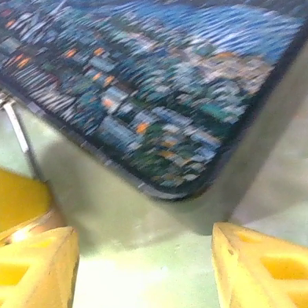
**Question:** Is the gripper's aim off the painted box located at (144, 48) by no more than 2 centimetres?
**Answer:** No

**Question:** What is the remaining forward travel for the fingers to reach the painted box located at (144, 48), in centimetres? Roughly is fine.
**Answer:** 5

